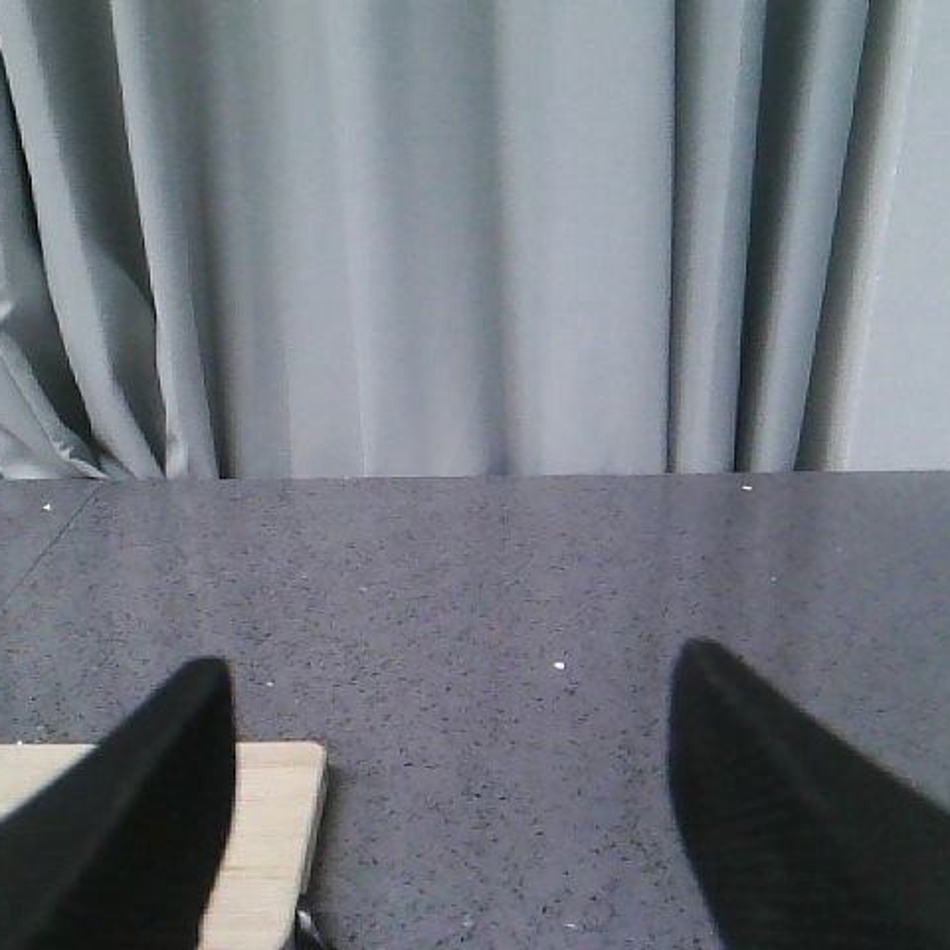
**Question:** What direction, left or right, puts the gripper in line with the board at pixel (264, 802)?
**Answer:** left

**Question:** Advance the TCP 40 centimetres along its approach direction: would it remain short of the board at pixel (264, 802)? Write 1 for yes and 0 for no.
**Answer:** 0

